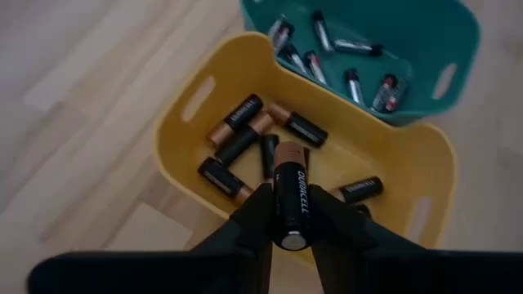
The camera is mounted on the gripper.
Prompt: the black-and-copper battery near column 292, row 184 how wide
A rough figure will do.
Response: 1 centimetre

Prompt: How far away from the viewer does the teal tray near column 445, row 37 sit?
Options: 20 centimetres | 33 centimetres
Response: 20 centimetres

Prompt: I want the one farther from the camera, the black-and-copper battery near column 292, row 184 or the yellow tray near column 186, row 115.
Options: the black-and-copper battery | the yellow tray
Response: the yellow tray

